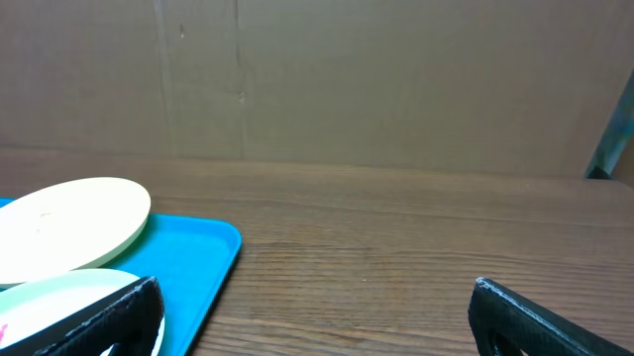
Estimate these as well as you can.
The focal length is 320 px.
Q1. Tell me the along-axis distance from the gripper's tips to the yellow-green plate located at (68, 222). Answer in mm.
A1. 270 mm

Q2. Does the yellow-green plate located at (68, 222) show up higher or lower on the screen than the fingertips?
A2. higher

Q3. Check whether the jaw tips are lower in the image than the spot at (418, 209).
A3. yes

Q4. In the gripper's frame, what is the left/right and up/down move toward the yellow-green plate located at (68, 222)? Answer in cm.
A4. left: 31.5 cm / down: 15.1 cm

